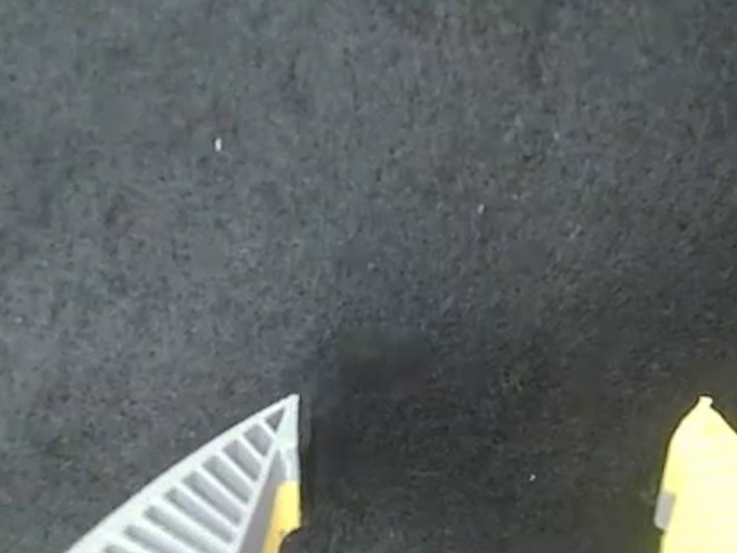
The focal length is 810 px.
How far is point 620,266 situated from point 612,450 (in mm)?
30

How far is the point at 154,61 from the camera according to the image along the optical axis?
123 millimetres

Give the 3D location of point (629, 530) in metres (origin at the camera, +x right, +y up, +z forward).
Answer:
(0.044, -0.043, 0.136)

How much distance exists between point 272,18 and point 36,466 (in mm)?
80

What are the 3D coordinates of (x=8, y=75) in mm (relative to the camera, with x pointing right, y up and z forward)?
(-54, 30, 123)

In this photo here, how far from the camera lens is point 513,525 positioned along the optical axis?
0.135 metres

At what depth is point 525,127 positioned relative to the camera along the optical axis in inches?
4.96

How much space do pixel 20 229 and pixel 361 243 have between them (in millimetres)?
53

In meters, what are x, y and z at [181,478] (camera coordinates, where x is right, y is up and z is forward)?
(-0.024, -0.026, 0.104)

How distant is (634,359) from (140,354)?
79mm

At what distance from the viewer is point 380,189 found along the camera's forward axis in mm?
126

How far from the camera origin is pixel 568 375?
0.433 feet

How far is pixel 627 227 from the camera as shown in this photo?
129 mm

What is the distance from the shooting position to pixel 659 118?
127mm

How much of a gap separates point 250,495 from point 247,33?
0.068 m

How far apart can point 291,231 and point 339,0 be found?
0.035m

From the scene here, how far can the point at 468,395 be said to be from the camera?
0.132 meters

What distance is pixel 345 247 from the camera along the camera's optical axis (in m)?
0.127
